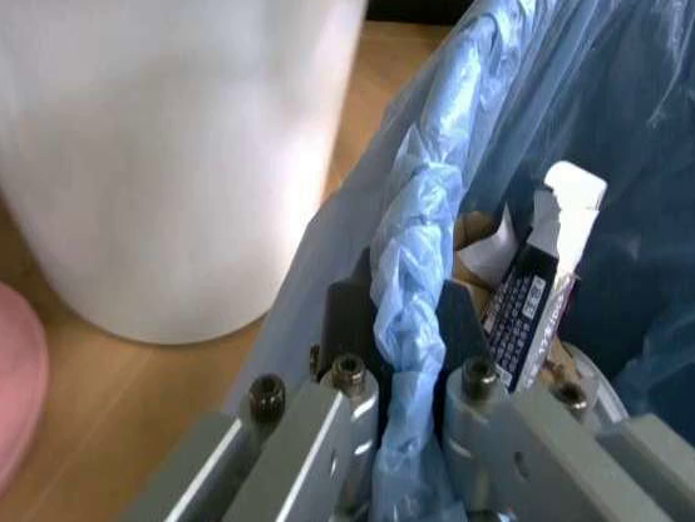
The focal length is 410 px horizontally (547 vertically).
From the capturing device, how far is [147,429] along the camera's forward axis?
407 millimetres

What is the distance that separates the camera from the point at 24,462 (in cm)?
37.0

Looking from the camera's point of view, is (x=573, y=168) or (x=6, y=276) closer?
(x=573, y=168)

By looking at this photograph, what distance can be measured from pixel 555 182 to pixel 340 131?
1.778ft

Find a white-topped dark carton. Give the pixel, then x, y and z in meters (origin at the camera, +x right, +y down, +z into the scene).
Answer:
(530, 296), at (0.085, 0.013, 0.188)

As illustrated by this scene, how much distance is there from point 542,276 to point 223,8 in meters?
0.210

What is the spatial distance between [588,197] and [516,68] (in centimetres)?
6.8

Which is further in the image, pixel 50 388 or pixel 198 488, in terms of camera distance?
pixel 50 388

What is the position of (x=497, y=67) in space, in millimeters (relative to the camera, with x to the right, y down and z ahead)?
(52, -50, 141)

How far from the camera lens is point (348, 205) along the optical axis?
16.2cm

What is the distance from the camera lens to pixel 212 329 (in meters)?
0.451

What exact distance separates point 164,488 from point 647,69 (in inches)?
8.09

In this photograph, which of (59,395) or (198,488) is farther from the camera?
(59,395)

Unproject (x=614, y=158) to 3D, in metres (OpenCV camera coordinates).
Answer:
(0.128, -0.037, 0.193)

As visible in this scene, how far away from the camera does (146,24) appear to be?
0.781 ft

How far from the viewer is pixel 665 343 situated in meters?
0.214

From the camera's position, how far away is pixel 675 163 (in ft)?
0.602

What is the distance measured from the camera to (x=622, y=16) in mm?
160
